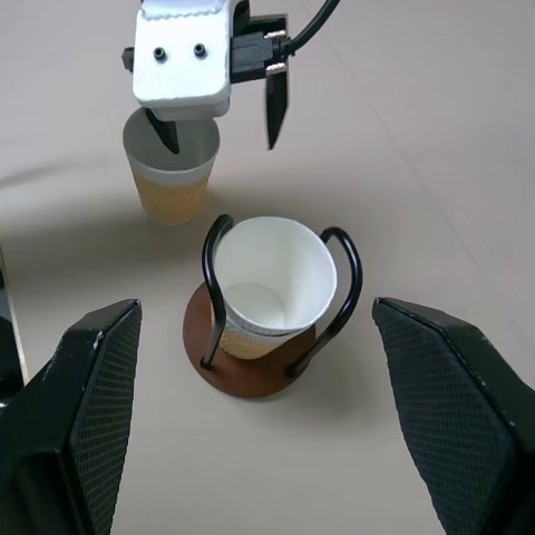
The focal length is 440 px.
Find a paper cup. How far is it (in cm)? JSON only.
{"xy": [275, 270], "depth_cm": 31.2}
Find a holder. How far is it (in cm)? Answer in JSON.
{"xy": [258, 378], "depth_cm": 32.5}
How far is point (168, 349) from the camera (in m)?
0.337
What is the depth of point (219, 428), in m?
0.314
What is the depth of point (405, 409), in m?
0.090
